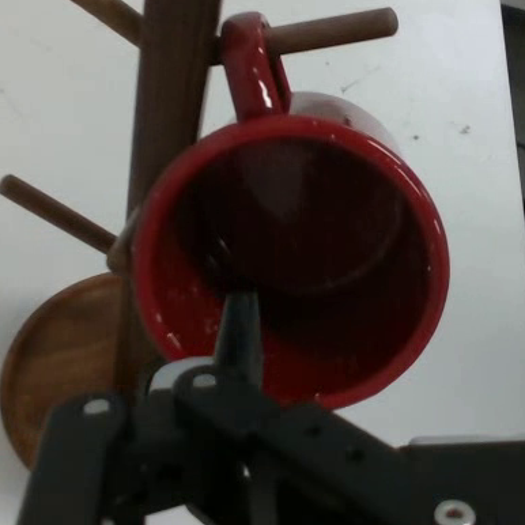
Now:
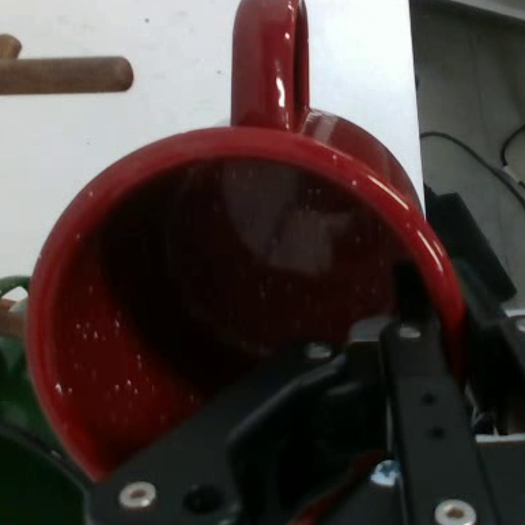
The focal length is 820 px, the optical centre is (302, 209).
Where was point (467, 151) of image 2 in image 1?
out of view
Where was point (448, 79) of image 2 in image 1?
[519, 89]
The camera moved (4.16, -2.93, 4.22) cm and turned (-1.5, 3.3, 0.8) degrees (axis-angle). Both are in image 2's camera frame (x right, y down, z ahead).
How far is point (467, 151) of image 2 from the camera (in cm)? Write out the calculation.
Same point in image 1: out of view, so can't triangulate
Estimated depth ≈ 134.2 cm
